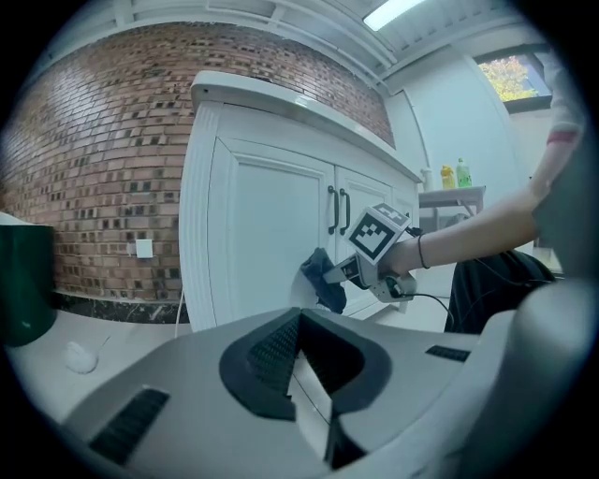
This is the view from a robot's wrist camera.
Looking through the camera, the spot at (178,285) is about 56cm away.
Looking through the camera, the cloth seen at (325,278) is about 29cm away.
Looking through the camera, the spot at (331,258) is about 37cm away.
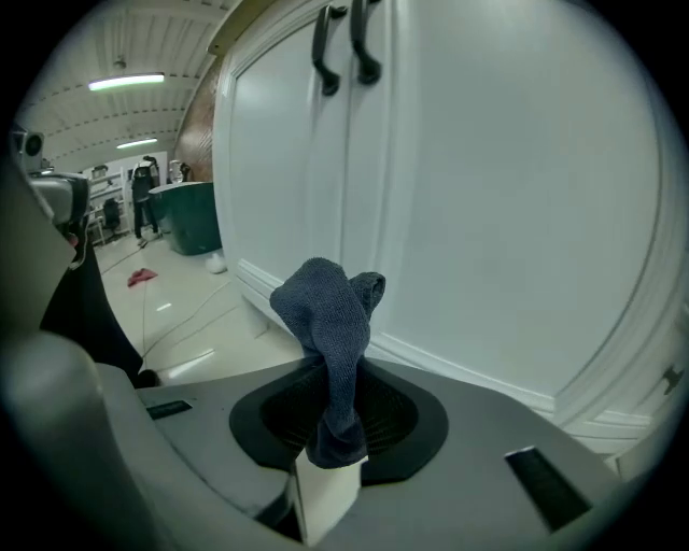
Looking through the camera, the spot at (319,278) is about 9cm away.
Looking through the camera, the cloth seen at (328,323) is about 9cm away.
Looking through the camera, the spot at (339,146) is about 10cm away.
